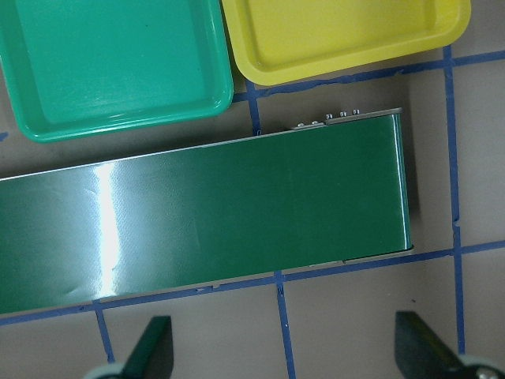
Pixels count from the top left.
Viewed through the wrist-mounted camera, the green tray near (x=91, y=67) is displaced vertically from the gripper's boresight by 170 millimetres up.
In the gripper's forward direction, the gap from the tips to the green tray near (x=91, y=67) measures 288 millimetres.
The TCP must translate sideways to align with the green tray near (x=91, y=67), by 203 millimetres left.
